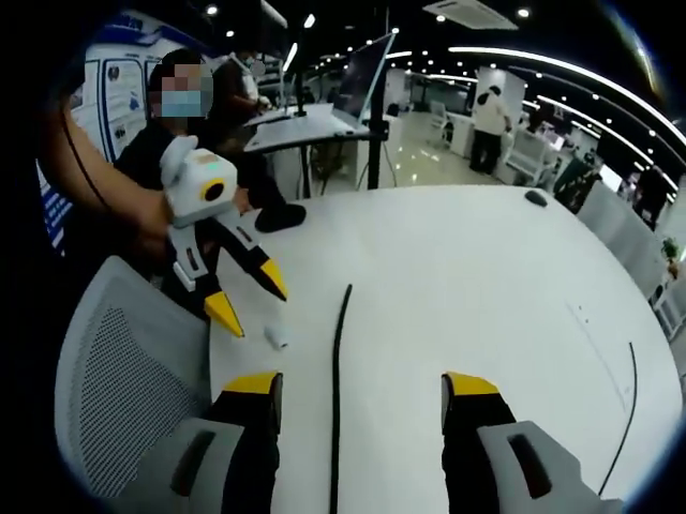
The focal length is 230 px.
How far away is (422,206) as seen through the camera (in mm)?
492

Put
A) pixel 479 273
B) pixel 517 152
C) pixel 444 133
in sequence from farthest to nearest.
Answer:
pixel 444 133 → pixel 517 152 → pixel 479 273

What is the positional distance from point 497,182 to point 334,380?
357.6cm

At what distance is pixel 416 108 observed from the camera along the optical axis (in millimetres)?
4351

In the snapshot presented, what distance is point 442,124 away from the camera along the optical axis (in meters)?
3.441

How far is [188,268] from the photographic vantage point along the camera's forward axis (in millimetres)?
179

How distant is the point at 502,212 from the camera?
0.508 m

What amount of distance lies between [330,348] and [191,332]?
0.612 feet

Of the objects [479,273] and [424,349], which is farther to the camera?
[479,273]

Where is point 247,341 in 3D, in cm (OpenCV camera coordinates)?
(-13.0, 9.2, 24.9)

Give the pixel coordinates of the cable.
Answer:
[336, 366]

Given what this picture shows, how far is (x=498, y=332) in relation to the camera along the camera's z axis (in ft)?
0.851

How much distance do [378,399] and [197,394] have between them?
0.701ft

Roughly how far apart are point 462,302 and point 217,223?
1.095 ft

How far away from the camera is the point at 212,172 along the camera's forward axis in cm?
16.7

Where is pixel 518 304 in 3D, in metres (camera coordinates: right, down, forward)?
(0.267, 0.062, 0.292)

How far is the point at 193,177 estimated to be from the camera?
0.155 metres

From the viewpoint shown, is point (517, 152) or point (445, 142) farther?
point (445, 142)
